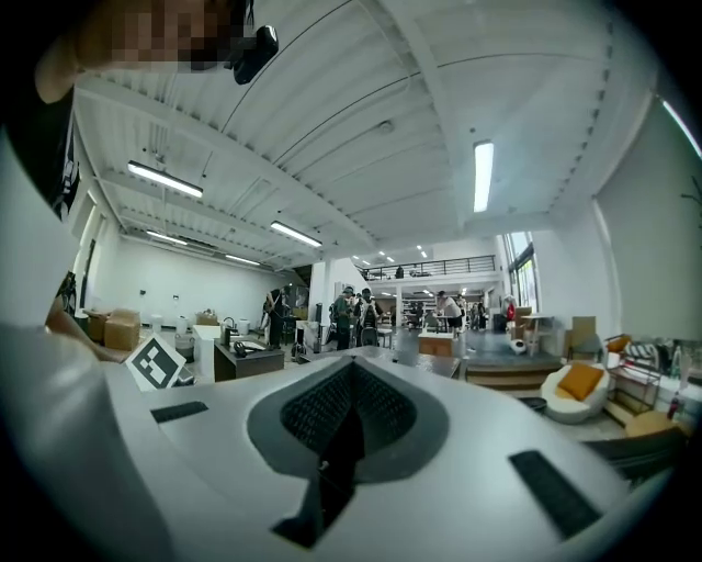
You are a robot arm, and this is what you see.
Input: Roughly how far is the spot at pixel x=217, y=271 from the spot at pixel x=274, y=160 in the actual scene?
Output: 4.41 m
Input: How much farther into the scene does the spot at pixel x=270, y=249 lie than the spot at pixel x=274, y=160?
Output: 3.03 m
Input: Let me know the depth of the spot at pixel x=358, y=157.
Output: 1.65 m
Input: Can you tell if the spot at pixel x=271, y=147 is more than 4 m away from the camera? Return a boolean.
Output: false
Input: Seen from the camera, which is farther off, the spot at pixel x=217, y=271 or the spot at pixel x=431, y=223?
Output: the spot at pixel x=217, y=271
